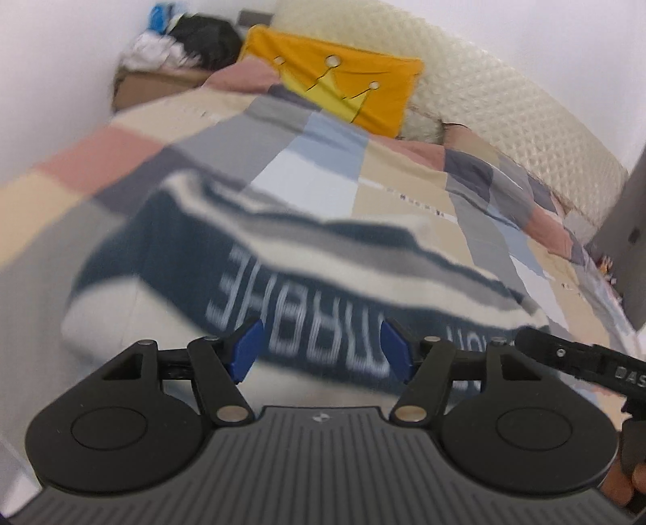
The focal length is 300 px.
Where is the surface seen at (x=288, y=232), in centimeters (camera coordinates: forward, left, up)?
(27.0, 3.1, 2.0)

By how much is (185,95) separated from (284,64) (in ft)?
1.274

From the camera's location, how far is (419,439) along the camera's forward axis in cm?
5.1

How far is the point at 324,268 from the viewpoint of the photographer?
0.824 ft

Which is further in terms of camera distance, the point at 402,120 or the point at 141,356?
the point at 402,120

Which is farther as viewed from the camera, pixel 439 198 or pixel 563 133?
pixel 563 133

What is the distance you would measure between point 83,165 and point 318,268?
1.232 ft

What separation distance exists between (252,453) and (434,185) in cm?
81.9

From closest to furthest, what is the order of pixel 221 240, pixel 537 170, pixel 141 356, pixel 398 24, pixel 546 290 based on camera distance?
pixel 141 356
pixel 221 240
pixel 546 290
pixel 398 24
pixel 537 170

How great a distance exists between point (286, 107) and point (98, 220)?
2.018ft

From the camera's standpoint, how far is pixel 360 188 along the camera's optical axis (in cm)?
58.1

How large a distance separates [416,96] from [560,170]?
728 mm

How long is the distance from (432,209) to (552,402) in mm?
629

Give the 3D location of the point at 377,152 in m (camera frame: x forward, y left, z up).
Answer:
(0.765, -0.143, 0.270)

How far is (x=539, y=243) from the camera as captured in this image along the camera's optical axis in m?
0.809

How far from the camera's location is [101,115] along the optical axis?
2.830ft

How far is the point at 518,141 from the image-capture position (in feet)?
3.289

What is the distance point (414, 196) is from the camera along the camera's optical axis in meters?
0.663

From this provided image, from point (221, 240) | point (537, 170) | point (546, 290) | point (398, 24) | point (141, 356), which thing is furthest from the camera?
point (537, 170)

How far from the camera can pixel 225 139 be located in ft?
1.750

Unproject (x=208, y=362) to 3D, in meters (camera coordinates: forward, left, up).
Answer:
(0.083, 0.034, -0.032)

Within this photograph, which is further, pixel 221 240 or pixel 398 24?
pixel 398 24

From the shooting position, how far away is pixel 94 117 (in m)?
0.831
